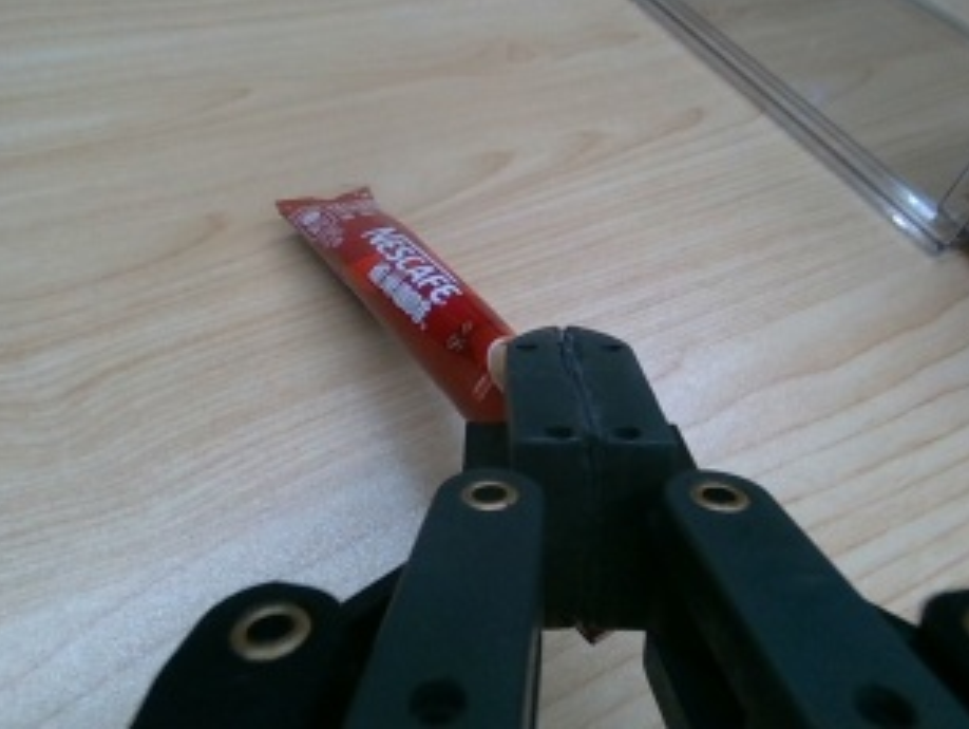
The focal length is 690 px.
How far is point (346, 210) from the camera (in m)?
0.177
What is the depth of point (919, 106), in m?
0.276
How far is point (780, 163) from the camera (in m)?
0.241
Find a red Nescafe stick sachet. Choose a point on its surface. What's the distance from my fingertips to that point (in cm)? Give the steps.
Where the fingertips would meet: pixel (552, 394), depth ≈ 11.4 cm
Red Nescafe stick sachet: pixel (416, 296), depth ≈ 14.2 cm
Ahead = object depth - fingertip depth = 14.2 - 11.4 = 2.8 cm
Right of the fingertips ≈ -2.6 cm
Down from the fingertips ≈ -1.8 cm
Total distance = √(ahead² + right² + down²) = √(2.8² + (-2.6)² + (-1.8)²) = 4.2 cm
